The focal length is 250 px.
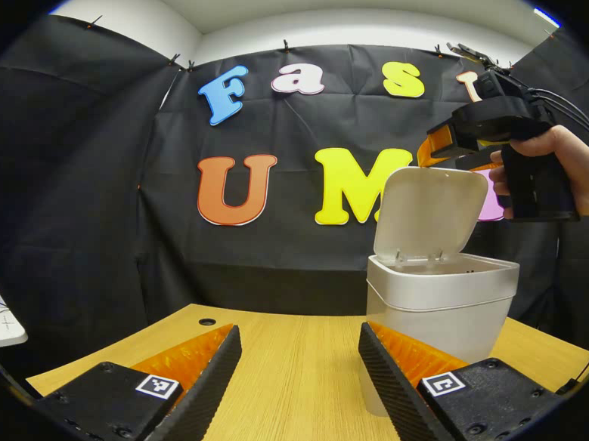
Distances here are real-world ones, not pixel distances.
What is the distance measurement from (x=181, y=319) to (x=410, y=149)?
101.8 centimetres

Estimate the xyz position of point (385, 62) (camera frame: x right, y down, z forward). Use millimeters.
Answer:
(412, -842, 831)

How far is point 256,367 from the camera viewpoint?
408 mm

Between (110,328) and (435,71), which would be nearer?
(110,328)

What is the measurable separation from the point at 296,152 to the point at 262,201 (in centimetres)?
24.1

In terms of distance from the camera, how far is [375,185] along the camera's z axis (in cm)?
79.1

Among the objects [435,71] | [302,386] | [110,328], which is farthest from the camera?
[435,71]

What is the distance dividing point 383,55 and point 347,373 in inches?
53.89

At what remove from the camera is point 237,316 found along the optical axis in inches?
26.86

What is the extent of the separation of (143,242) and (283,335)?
0.659 meters

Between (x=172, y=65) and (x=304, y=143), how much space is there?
918mm

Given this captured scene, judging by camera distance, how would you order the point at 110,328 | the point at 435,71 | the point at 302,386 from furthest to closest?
the point at 435,71, the point at 110,328, the point at 302,386

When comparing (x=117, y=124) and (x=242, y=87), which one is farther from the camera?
(x=242, y=87)

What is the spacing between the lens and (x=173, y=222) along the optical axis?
0.823m

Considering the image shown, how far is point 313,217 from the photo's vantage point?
2.616 feet

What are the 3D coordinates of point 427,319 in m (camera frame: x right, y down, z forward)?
(0.140, 0.117, 0.206)

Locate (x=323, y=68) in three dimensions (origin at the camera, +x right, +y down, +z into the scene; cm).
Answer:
(12.5, -78.4, 88.2)

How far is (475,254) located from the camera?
67.7cm

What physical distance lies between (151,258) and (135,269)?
88mm

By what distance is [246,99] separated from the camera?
0.917 m

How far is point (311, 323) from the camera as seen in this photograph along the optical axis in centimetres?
64.6

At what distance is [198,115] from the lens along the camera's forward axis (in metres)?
0.934

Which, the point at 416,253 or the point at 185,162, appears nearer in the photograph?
the point at 416,253
